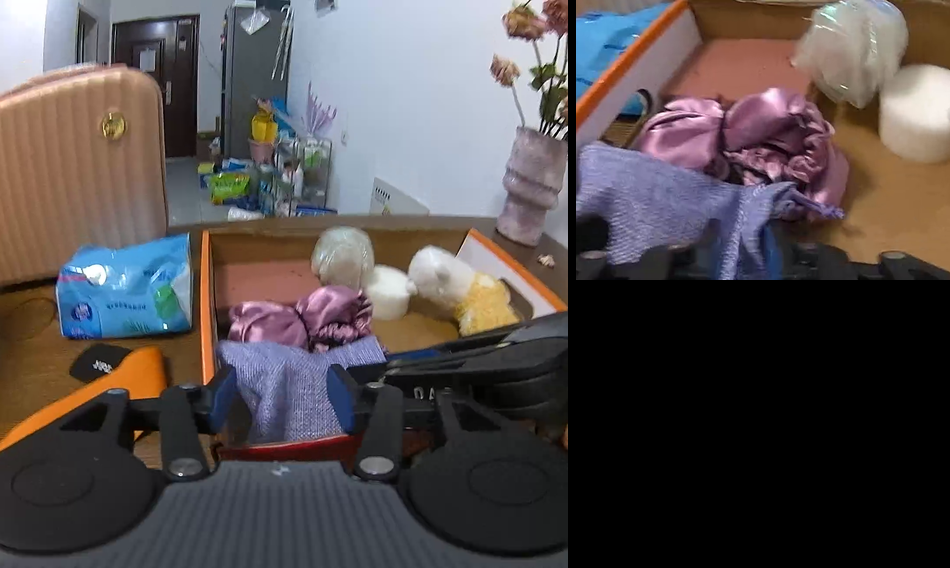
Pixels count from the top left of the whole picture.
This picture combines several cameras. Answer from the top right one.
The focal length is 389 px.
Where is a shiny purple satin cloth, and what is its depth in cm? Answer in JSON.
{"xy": [756, 136], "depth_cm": 18.9}
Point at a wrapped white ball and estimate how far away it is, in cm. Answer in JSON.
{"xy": [855, 48], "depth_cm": 19.5}
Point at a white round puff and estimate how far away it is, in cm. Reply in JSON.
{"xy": [923, 121], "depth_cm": 19.5}
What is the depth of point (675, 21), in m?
0.269
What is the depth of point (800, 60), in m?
0.212
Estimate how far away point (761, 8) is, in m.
0.261
